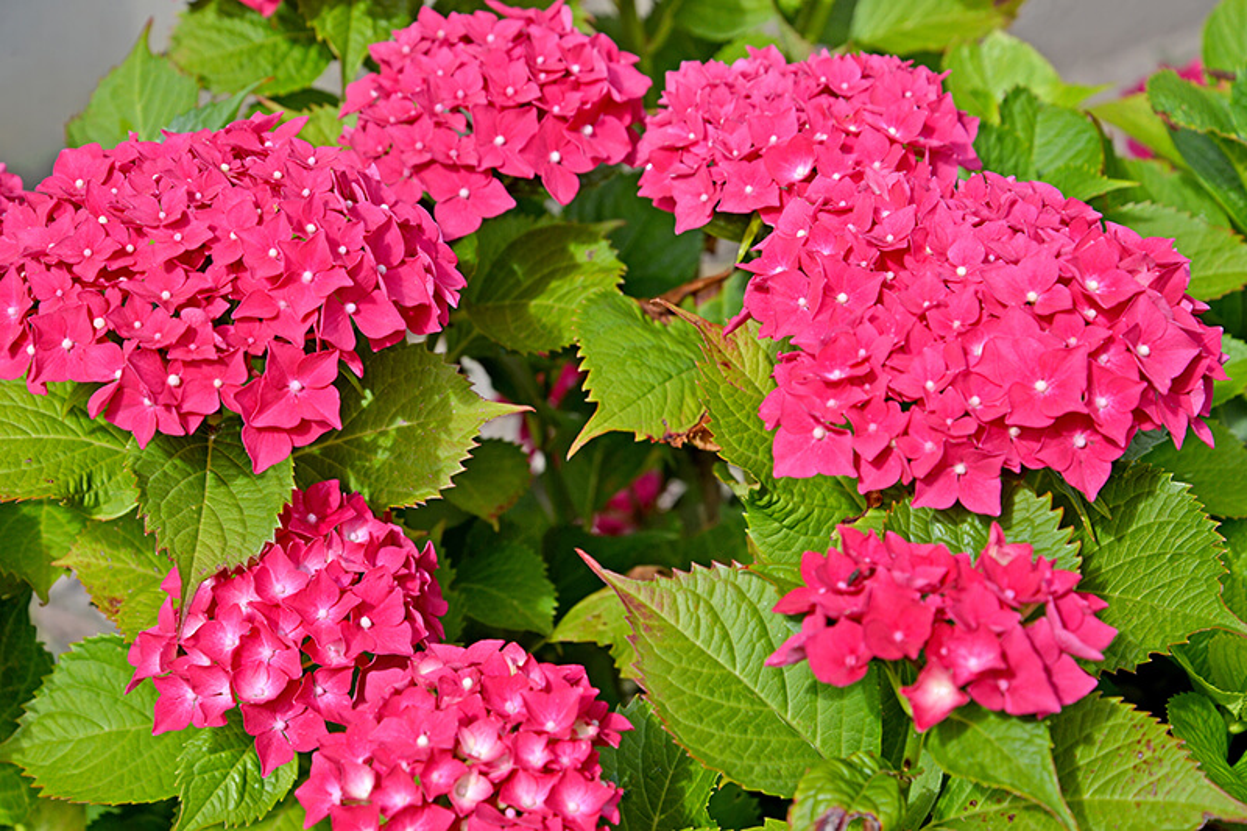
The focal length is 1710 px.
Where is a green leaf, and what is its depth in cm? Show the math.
Pixel: (736, 680)
Edge pixels: (599, 571), (845, 755)
Size in the image = √((845 − 599)² + (755 − 571)²) = 307 px
Actual size ≈ 11.0 cm
Distance = focal length × actual size ÷ size in the image = 1710 × 11.0 ÷ 307 = 61.3 cm
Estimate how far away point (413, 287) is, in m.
0.623
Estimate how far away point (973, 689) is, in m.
0.526
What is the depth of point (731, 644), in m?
0.620
